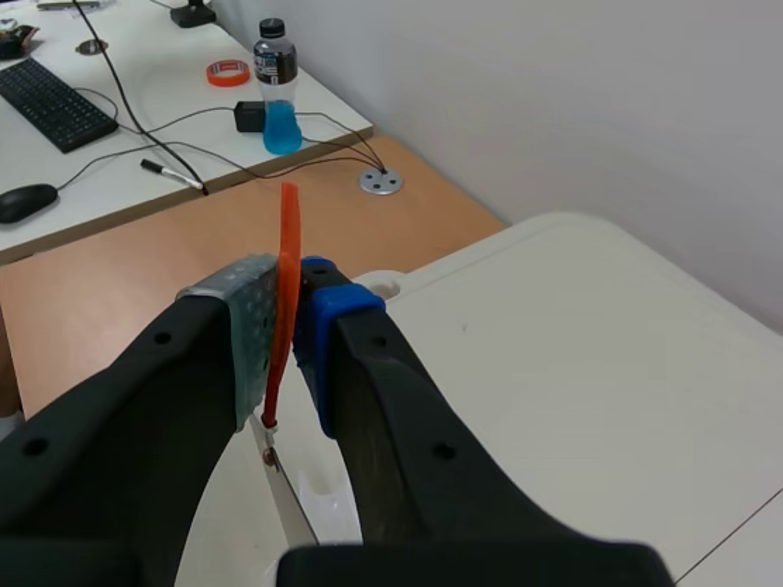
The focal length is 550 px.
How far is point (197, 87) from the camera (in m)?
1.167
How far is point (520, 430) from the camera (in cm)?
37.8
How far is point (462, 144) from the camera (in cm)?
88.6
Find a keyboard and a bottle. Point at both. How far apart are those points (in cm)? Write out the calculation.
Keyboard: pixel (58, 111), depth ≈ 107.1 cm
Bottle: pixel (273, 52), depth ≈ 86.2 cm
Difference in the image plane ≈ 45.0 cm
Depth difference = 107.1 − 86.2 = 20.9 cm
Distance = √(difference in the image plane² + depth difference²) = √(45.0² + 20.9²) = 49.6 cm
